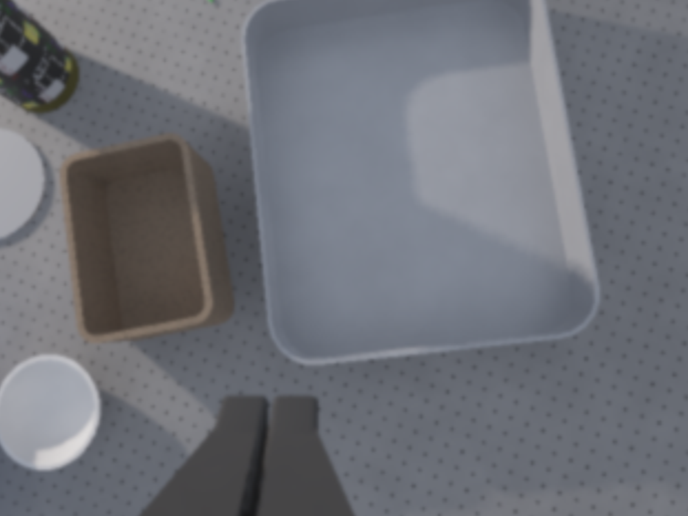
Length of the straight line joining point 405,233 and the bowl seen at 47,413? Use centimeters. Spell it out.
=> Thirty-one centimetres.
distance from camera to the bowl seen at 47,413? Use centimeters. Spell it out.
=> Forty-one centimetres.
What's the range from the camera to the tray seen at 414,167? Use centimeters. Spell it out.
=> Forty-two centimetres.
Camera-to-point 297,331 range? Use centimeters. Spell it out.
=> Forty-one centimetres.
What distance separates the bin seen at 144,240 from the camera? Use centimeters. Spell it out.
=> Forty-two centimetres.
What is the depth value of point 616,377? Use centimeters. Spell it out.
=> Forty centimetres.
